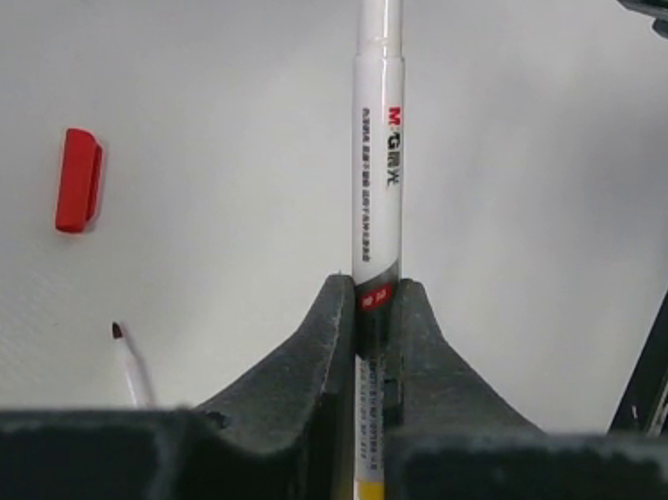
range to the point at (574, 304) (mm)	365
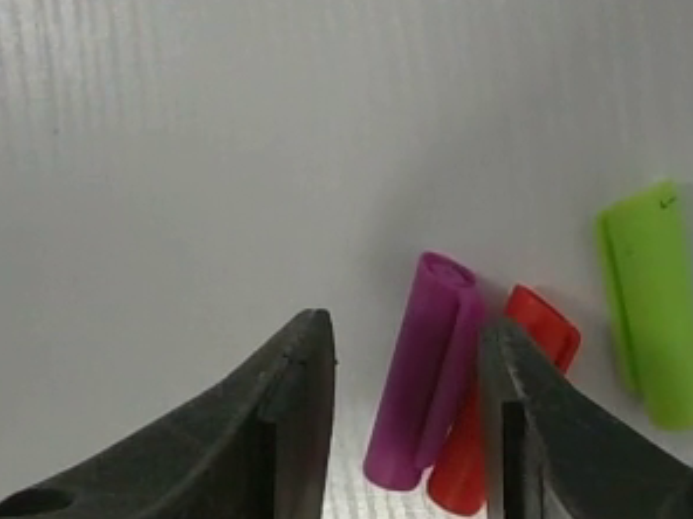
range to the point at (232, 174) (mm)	173
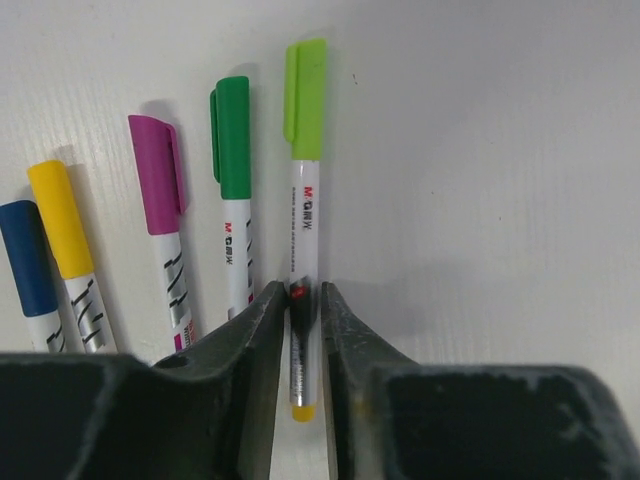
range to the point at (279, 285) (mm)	135
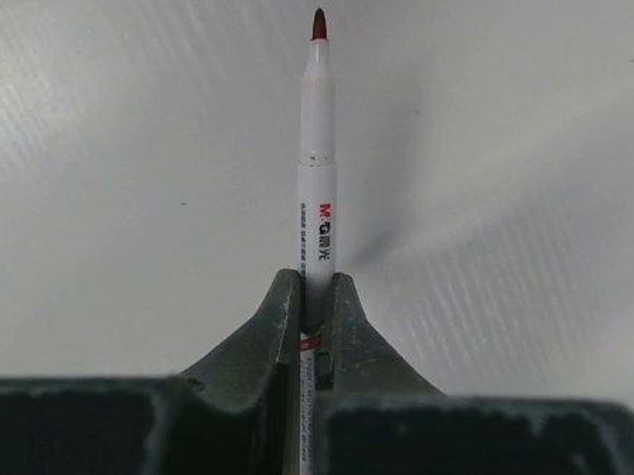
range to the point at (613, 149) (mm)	189
